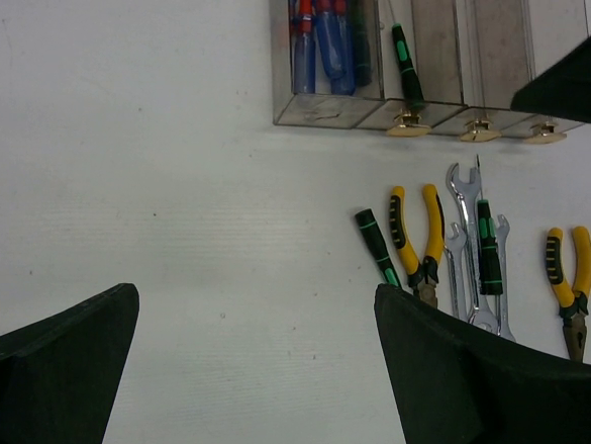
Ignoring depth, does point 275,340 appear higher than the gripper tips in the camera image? No.
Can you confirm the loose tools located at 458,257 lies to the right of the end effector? yes
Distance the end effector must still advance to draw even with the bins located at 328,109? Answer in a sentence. To be level with the bins located at 328,109, the gripper must still advance 8 in.
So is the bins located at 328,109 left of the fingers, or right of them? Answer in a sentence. In this image, the bins located at 328,109 sits on the gripper's right.
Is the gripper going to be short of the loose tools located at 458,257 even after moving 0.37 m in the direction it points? no
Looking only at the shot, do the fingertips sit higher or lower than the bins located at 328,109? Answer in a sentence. The fingertips are lower in the shot.
